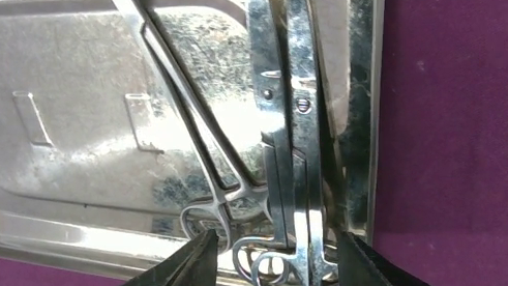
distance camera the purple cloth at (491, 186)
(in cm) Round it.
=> approximately 13cm
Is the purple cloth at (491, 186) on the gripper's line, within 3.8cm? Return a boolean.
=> false
